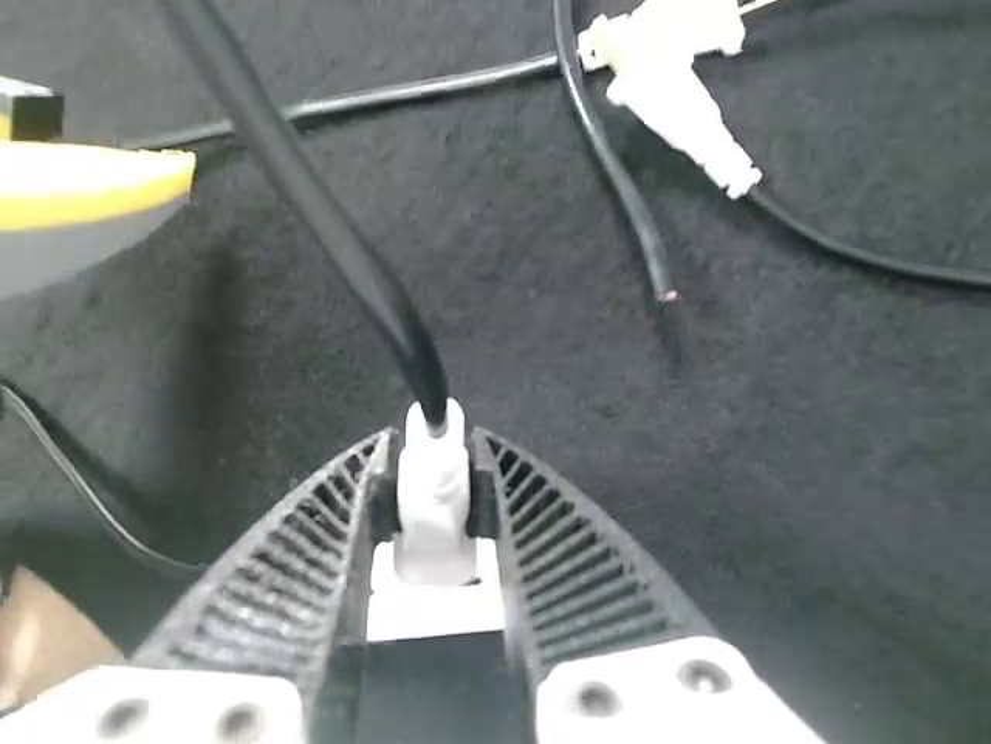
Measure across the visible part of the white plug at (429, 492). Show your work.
True size ~ 1.2 cm
Endpoints: (397, 492), (469, 492)
Size in pixels = 469 - 397 = 72 px
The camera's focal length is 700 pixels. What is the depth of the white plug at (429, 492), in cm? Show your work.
Depth = focal length * true size / size in pixels = 700 * 1.2 / 72 = 11.7 cm
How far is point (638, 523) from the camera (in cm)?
15.1
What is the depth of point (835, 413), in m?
0.147
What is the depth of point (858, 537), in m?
0.140
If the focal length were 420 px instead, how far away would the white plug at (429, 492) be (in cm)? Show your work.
Depth = focal length * true size / size in pixels = 420 * 1.2 / 72 = 7.0 cm
